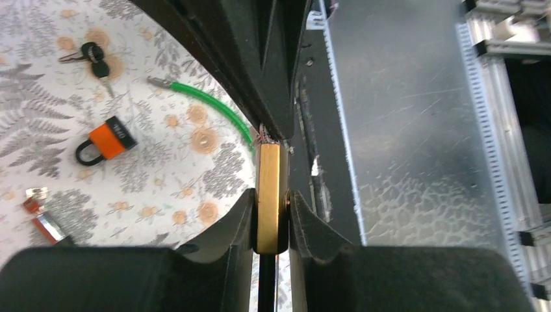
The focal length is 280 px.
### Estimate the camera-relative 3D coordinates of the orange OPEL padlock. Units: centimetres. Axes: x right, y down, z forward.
[-21.7, -2.9, 36.1]

